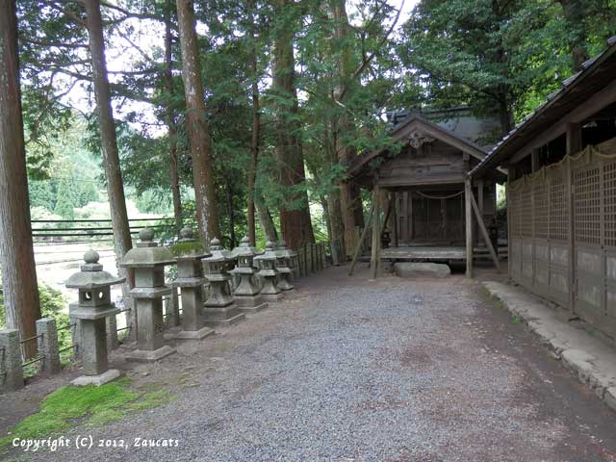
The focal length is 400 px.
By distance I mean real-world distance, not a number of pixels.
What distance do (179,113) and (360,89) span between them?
5.05 meters

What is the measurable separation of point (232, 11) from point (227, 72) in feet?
6.60

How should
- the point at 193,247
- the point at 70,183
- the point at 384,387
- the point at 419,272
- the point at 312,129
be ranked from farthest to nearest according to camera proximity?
the point at 70,183
the point at 419,272
the point at 312,129
the point at 193,247
the point at 384,387

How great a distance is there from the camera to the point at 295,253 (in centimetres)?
1146

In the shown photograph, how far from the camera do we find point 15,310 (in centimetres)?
695

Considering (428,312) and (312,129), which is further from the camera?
(312,129)

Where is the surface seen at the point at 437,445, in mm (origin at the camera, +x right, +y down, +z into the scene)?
(979, 1620, 3045)

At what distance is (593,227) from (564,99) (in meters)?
1.74

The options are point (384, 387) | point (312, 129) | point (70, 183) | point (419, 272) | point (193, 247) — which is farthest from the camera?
point (70, 183)

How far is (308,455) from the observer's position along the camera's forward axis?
297 cm

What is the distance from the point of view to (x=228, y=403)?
3951mm

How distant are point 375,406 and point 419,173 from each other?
29.3 ft

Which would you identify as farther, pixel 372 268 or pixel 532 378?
pixel 372 268

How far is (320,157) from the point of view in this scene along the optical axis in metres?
17.3

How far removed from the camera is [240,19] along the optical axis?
1105 centimetres

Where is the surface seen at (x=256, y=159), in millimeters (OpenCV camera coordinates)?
(-1430, -1991, 11180)

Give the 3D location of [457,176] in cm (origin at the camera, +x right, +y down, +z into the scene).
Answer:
(416, -151, 1120)

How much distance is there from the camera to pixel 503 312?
7.26m

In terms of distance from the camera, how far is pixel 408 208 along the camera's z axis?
54.0 ft

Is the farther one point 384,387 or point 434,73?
point 434,73

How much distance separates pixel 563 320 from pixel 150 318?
599 centimetres

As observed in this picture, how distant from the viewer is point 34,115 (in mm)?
11844

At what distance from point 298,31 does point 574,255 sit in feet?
26.2
